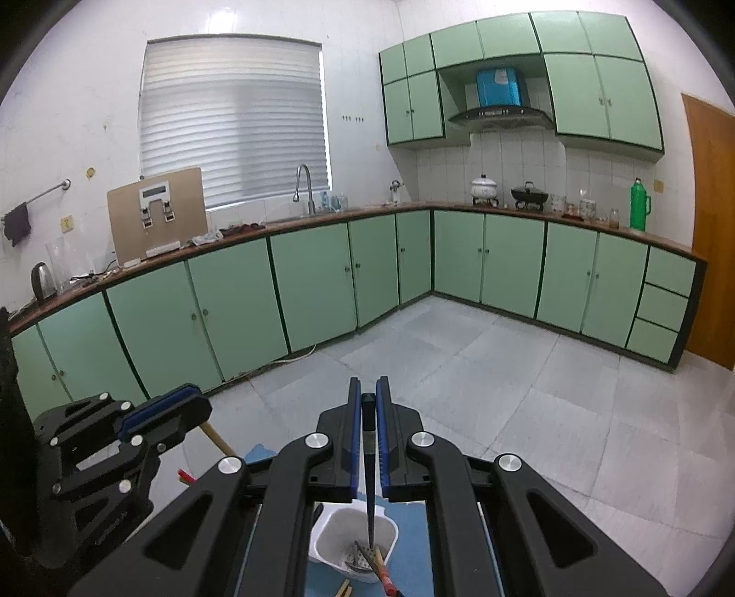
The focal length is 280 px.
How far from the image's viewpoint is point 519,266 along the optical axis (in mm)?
1752

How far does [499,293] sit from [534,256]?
1.368 ft

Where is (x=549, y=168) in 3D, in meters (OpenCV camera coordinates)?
(1.464, -1.162, 1.701)

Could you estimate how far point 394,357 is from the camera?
160.8 cm

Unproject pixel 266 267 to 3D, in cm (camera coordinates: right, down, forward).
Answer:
(-51.9, -23.2, 137.2)

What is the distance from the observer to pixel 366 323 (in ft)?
6.348

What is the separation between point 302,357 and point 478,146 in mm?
2308

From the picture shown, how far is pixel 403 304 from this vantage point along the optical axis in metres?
2.307

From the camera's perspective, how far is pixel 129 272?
90.3 centimetres

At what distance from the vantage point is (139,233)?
1.033m

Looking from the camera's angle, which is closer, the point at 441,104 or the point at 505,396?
the point at 505,396

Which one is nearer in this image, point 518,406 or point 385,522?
point 385,522

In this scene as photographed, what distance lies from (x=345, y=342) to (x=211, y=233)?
106.0 cm

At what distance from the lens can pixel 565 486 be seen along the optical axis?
0.692m

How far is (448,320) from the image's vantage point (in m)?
1.995

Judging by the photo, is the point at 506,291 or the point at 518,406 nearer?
the point at 518,406

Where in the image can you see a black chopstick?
(370, 501)

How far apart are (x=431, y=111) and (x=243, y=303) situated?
80.75 inches
